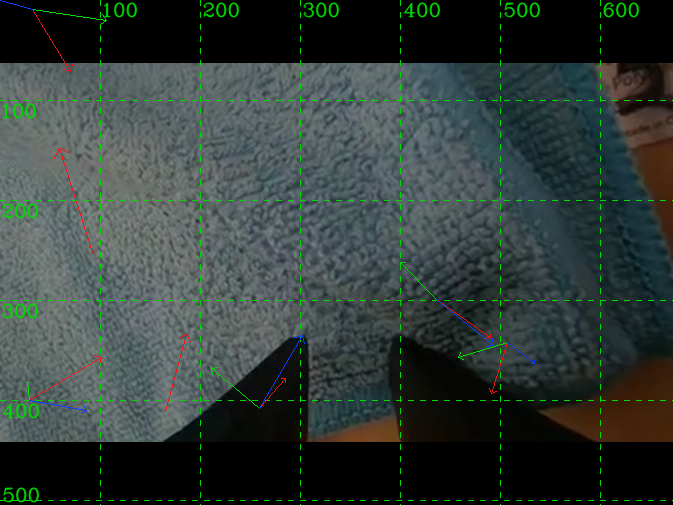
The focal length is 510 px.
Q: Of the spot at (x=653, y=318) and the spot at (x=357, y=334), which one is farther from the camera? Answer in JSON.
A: {"answer": "spot at (x=357, y=334)"}
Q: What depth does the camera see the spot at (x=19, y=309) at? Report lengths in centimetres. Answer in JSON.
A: {"answer_cm": 16.4}
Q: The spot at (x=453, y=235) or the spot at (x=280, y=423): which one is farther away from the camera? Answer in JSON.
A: {"answer": "spot at (x=453, y=235)"}
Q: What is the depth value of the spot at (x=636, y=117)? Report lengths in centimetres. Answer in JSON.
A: {"answer_cm": 9.1}
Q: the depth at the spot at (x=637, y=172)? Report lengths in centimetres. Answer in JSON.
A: {"answer_cm": 9.1}
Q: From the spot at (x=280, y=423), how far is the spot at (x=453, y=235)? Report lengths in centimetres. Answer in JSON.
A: {"answer_cm": 5.2}
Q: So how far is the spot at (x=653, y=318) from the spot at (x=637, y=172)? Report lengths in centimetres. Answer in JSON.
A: {"answer_cm": 2.6}
